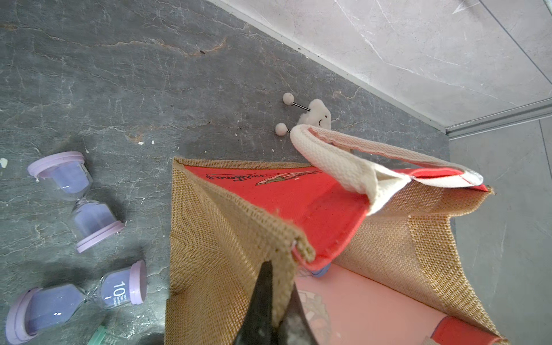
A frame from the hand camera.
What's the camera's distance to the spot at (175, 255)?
Around 0.240m.
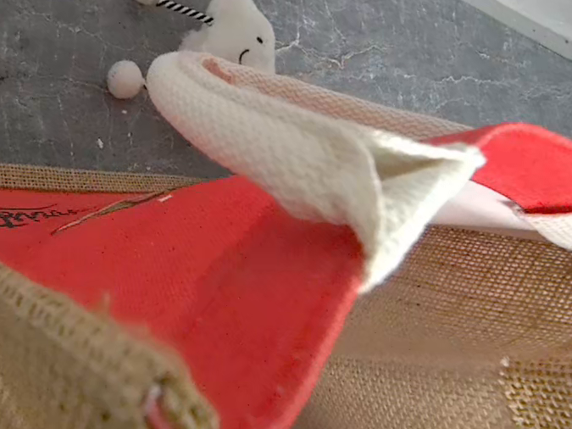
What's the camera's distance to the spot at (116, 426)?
Around 0.079m.
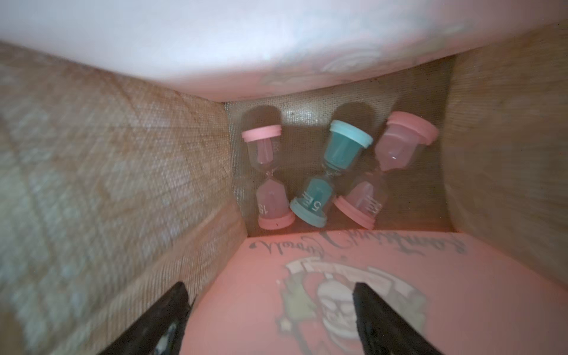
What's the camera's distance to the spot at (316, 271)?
Around 0.171m.
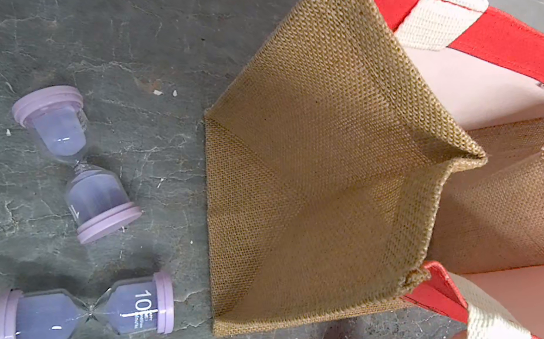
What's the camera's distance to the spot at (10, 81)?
Around 0.328m.
